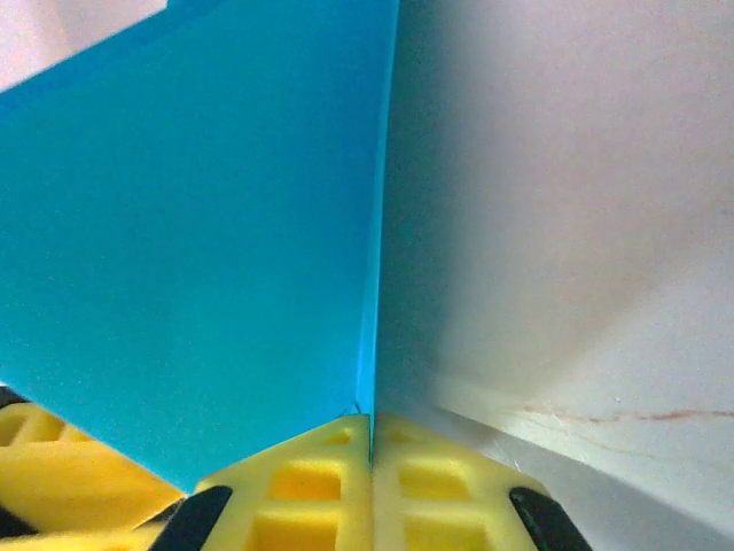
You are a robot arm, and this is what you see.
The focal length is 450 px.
depth reading for the point at (593, 278)	2.6 inches
the point at (44, 487) distance from lens	4.8 inches
more distant of the point at (281, 301) / the point at (530, 148)	The point at (281, 301)
distance from camera to the point at (372, 349)	3.8 inches
farther one between the point at (317, 270) and the point at (507, 80)	The point at (317, 270)
est. distance the point at (317, 270) to the point at (44, 487)	4.1 inches
